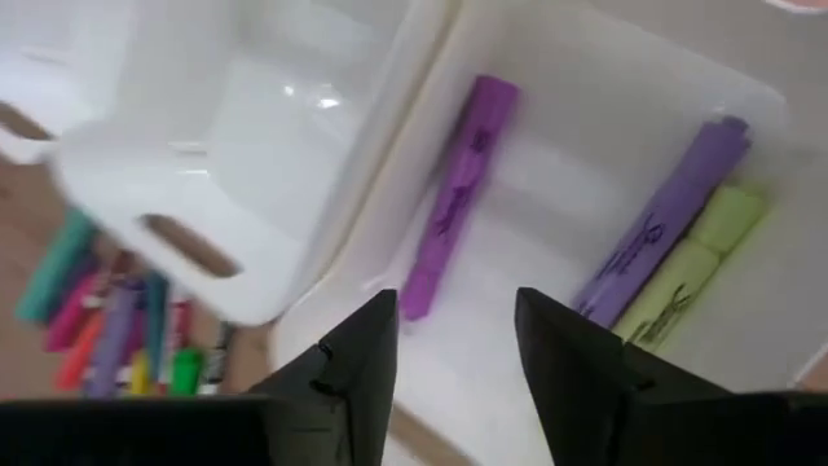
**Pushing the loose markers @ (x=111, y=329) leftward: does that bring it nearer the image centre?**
No

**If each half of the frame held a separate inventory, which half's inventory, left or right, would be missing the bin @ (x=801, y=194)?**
Left

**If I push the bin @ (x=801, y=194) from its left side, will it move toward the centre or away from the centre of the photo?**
Away from the centre

